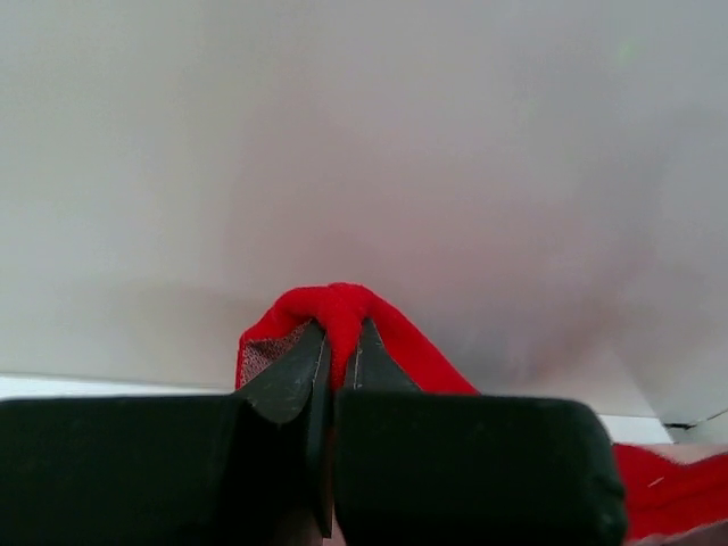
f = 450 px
### What's the distance to point (437,137) from the camera position? Round it. Reply in plain English.
Close to 18 centimeters.

### Compute the depth of point (506,257) in camera coordinates. Round it. Reply in plain English.
The camera is 24 centimeters from point (506,257).

### Quick one: depth of point (635,307)? Round it. Reply in plain English.
I'd say 31 centimeters.

### What's the straight distance from point (321,337) over to point (433,515)? Round it. Reply in plain English.
I get 9 centimeters.

### How far away does point (407,192) sit from the point where this was shot? Round it. Reply in plain English.
Close to 20 centimeters.

### I'd like to know the distance between point (425,99) and point (506,257). Round it. Reply in plain English.
~11 centimeters

### the depth at point (433,515)? Round it. Reply in plain English.
Depth: 3 centimeters.

